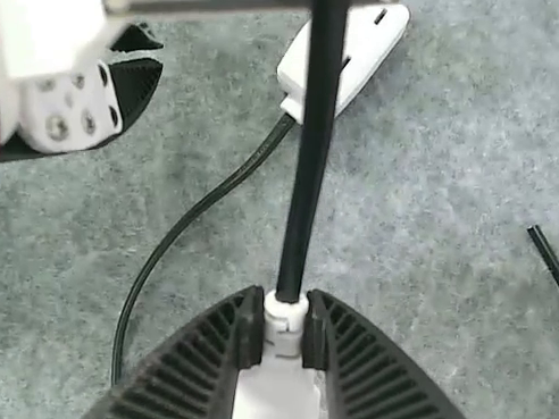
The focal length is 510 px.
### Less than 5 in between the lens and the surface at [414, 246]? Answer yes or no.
No

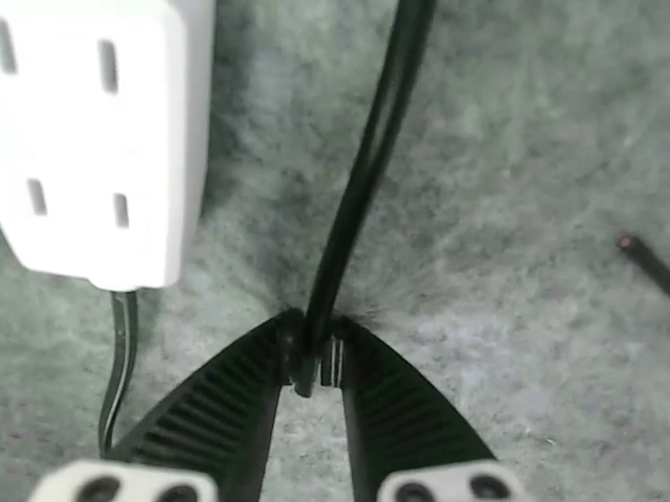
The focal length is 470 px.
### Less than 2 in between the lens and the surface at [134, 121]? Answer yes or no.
No

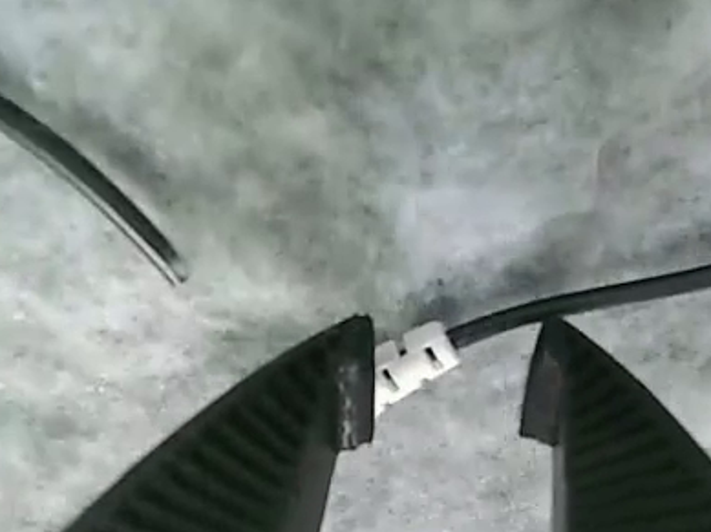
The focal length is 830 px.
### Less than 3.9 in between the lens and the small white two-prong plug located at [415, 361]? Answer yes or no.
No

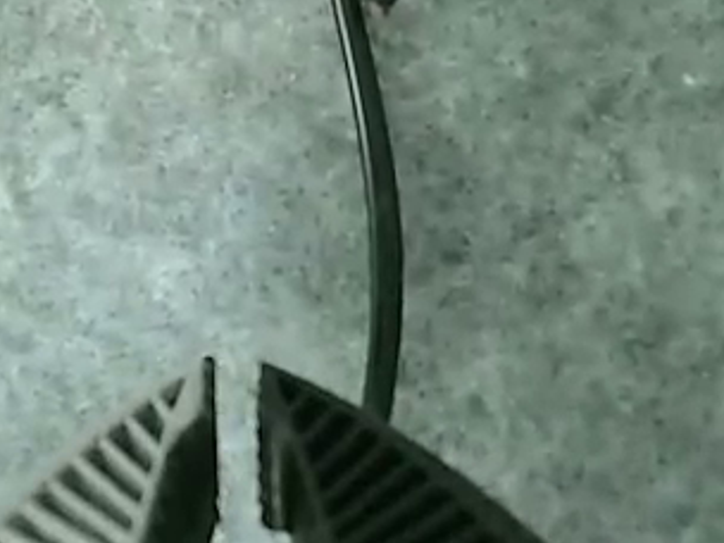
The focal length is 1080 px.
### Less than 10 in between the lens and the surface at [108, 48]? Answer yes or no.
Yes

